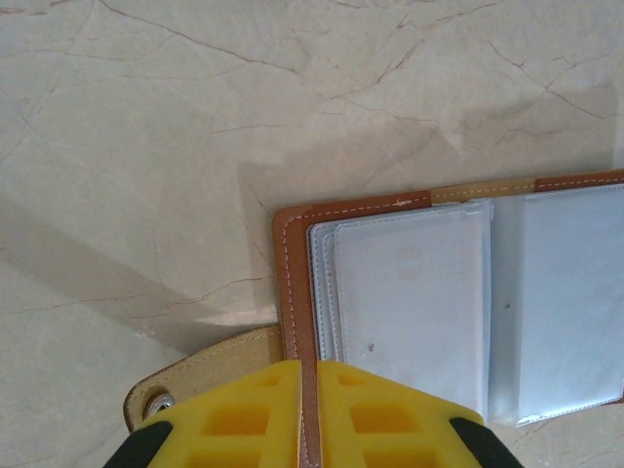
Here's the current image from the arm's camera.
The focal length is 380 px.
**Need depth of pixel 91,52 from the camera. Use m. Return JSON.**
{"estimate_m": 0.105}

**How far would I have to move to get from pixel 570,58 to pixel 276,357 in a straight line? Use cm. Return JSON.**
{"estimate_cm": 15.6}

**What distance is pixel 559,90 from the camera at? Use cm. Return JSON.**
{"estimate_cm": 14.4}

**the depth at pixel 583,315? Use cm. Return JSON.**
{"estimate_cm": 15.3}

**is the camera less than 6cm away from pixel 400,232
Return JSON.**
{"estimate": false}

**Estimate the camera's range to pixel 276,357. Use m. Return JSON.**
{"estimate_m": 0.136}

